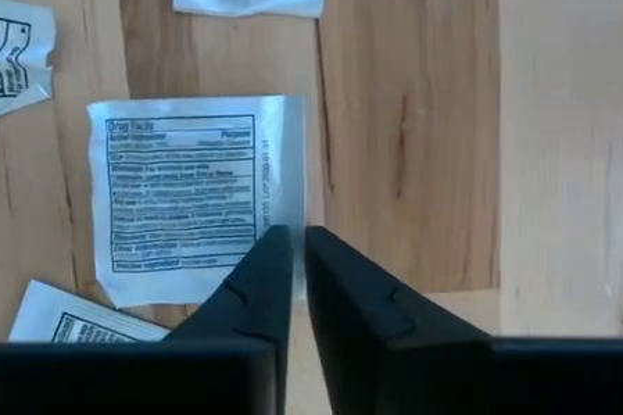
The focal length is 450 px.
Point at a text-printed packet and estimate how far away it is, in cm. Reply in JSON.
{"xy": [193, 199], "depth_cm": 10.0}
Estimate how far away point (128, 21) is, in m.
0.094
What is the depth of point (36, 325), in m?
0.103
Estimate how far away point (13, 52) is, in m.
0.094
